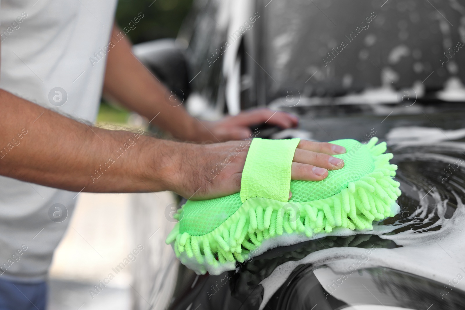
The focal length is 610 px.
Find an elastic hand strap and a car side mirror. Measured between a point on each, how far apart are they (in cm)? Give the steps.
Elastic hand strap: pixel (268, 169), depth ≈ 58.8 cm
Car side mirror: pixel (166, 64), depth ≈ 116.1 cm
Gap in the image plane ≈ 24.8 cm
Depth gap = 116.1 - 58.8 = 57.3 cm
Distance = sqrt(gap in the image plane^2 + depth gap^2) = sqrt(24.8^2 + 57.3^2) = 62.4 cm
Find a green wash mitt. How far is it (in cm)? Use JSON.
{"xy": [279, 213], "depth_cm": 56.8}
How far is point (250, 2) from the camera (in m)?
0.966
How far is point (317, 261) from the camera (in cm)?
54.5
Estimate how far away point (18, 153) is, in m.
0.598
